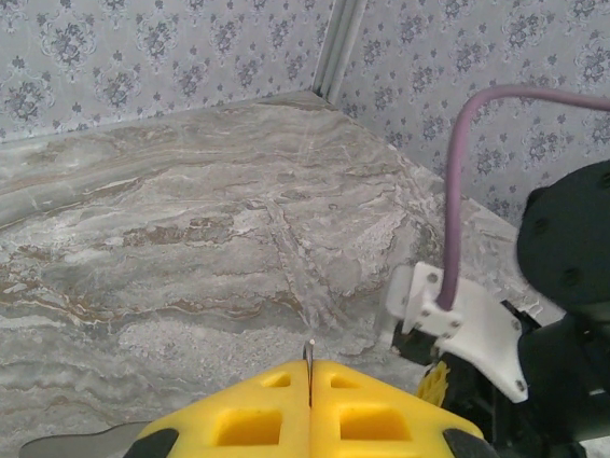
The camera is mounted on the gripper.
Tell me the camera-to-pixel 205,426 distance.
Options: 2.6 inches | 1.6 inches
2.6 inches
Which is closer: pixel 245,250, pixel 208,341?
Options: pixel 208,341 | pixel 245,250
pixel 208,341
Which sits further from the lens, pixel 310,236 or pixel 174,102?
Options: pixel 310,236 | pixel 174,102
pixel 174,102
